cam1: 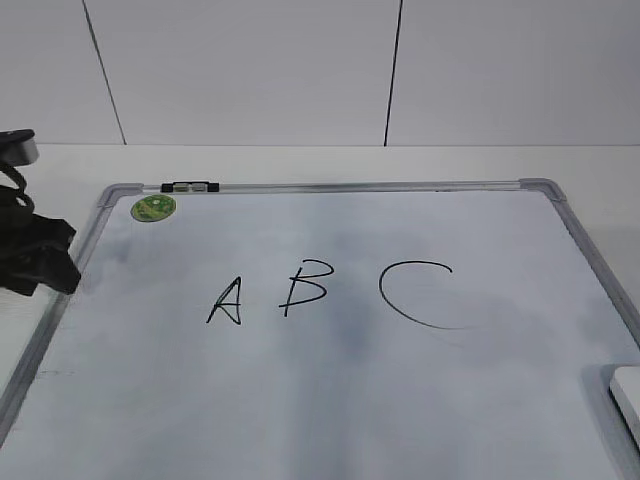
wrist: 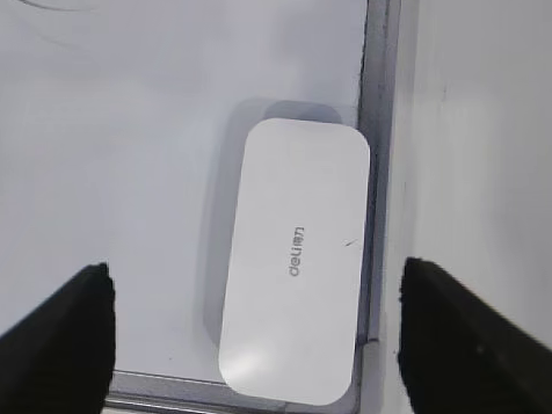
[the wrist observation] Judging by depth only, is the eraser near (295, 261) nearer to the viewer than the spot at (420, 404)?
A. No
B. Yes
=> A
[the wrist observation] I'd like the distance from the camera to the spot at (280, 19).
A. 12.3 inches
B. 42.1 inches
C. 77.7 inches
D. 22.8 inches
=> A
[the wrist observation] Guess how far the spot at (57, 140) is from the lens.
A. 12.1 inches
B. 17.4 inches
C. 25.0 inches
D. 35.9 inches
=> A
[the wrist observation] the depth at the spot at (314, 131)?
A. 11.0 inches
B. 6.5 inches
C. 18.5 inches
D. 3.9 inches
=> A
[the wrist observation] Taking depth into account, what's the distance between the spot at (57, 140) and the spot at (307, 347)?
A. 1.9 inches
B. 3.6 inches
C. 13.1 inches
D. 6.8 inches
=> D
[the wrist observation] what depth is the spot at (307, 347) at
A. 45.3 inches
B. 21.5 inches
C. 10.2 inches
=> C
